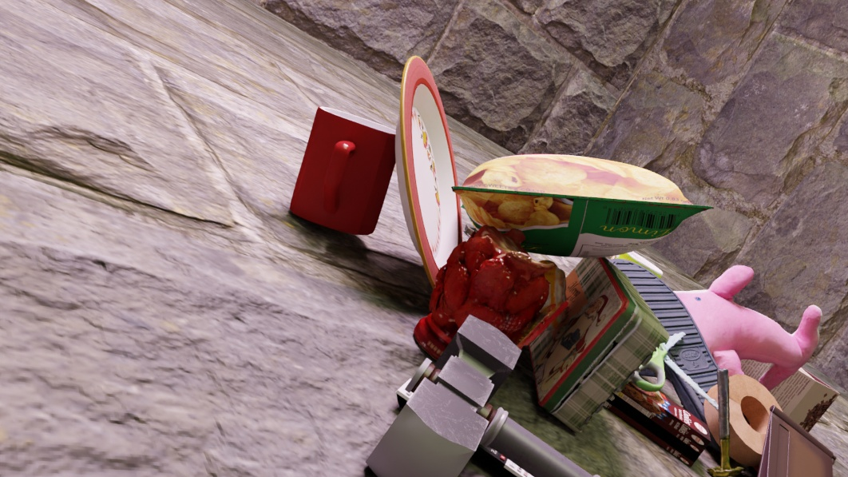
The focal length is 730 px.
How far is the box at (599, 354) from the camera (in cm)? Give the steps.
Edges: (643, 299), (538, 404)
True size parallel to the image plane: about 13.4 cm
Size in pixels = sqrt((643 - 538)^2 + (404 - 299)^2) = 148 px
Distance from the camera = focal length * true size / size in pixels = 730 * 13.4 / 148 = 66.1 cm
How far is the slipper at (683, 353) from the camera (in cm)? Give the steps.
Edges: (624, 260), (704, 422)
True size parallel to the image plane: about 21.2 cm
Size in pixels = sqrt((704 - 624)^2 + (422 - 260)^2) = 181 px
Distance from the camera = focal length * true size / size in pixels = 730 * 21.2 / 181 = 85.5 cm
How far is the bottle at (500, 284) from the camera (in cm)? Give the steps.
Edges: (428, 304), (567, 304)
True size parallel to the image plane: about 10.8 cm
Size in pixels = 567 - 428 = 139 px
Distance from the camera = focal length * true size / size in pixels = 730 * 10.8 / 139 = 56.7 cm
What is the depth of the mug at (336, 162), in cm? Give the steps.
Edges: (361, 117), (329, 228)
True size parallel to the image plane: about 10.5 cm
Size in pixels = sqrt((361 - 329)^2 + (228 - 117)^2) = 116 px
Distance from the camera = focal length * true size / size in pixels = 730 * 10.5 / 116 = 66.1 cm
